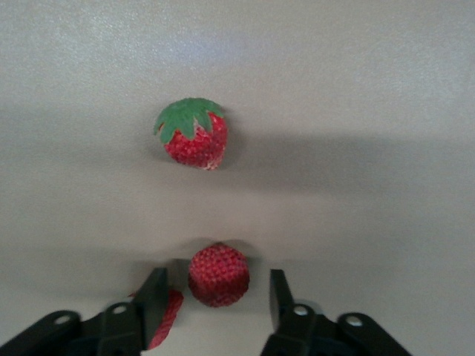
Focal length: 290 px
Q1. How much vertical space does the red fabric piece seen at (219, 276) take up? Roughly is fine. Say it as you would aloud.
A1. two centimetres

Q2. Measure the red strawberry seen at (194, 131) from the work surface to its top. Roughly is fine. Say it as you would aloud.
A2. three centimetres

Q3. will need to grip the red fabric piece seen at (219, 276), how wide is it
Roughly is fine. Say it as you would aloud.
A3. three centimetres

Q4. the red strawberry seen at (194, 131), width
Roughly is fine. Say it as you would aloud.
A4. three centimetres

